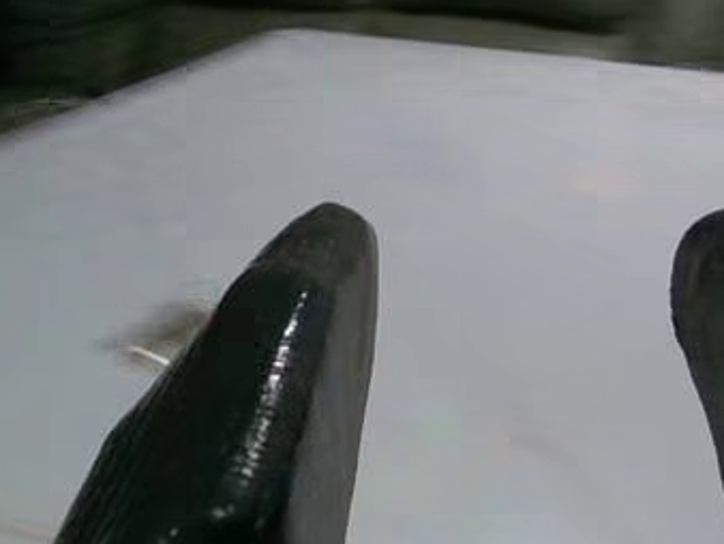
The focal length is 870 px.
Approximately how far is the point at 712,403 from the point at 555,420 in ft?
0.736

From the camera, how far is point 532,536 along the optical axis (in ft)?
0.851

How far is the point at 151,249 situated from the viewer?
43.8 centimetres

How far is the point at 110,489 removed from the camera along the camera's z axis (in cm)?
6.3

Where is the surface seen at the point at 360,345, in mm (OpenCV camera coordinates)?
(0, 7, 89)

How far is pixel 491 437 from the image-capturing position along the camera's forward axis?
30.0 centimetres

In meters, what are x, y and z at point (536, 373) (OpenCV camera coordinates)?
(0.068, 0.039, 0.335)

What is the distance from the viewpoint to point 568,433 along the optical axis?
0.993ft

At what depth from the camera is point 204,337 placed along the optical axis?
0.238 ft

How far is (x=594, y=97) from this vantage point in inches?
31.78

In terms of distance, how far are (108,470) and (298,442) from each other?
1.3cm

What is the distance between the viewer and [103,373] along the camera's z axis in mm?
343

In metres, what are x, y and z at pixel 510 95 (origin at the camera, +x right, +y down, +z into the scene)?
(0.143, -0.169, 0.810)

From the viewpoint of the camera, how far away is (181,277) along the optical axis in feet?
1.353
